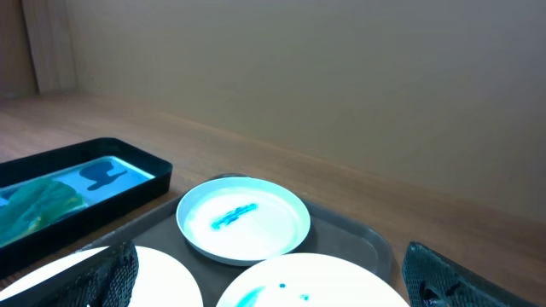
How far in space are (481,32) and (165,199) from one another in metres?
0.578

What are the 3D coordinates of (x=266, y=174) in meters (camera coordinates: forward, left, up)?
(0.541, 0.008, -0.043)

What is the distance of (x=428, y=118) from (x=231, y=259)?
44.9 centimetres

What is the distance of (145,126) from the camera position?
69.2 cm

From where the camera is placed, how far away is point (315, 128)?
629 mm

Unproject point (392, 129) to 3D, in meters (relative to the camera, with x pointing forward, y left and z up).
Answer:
(0.561, -0.249, 0.047)

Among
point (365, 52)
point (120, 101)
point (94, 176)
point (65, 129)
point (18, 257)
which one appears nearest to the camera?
point (18, 257)

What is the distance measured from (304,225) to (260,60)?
1.321 ft

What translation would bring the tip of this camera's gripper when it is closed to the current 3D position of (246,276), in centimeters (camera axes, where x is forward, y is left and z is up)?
(19.3, 2.4, -9.5)

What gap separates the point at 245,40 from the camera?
0.630 meters

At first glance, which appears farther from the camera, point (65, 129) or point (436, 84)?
point (65, 129)

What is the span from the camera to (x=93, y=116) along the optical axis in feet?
2.323

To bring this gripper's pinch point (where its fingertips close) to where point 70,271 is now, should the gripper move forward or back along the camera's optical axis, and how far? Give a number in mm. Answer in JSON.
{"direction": "back", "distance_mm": 26}

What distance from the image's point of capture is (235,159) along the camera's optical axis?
1.930 ft

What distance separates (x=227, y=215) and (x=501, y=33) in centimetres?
52.0

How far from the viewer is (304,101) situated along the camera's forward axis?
0.619 meters

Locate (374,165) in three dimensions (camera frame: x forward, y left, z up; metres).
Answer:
(0.601, -0.227, -0.027)

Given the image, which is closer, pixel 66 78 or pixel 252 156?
pixel 252 156

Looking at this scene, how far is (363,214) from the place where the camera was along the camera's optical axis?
459 millimetres

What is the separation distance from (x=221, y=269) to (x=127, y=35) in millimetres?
735

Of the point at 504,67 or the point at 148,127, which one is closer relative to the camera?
the point at 504,67

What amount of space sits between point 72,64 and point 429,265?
1.113 m

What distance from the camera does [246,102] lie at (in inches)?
26.87

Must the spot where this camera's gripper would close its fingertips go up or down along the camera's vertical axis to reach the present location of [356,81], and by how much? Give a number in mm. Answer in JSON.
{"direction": "up", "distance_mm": 179}

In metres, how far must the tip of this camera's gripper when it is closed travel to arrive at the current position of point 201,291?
0.235

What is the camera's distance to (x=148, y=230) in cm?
35.9

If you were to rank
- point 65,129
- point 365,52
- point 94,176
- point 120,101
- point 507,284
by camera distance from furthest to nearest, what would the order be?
point 120,101, point 65,129, point 365,52, point 94,176, point 507,284
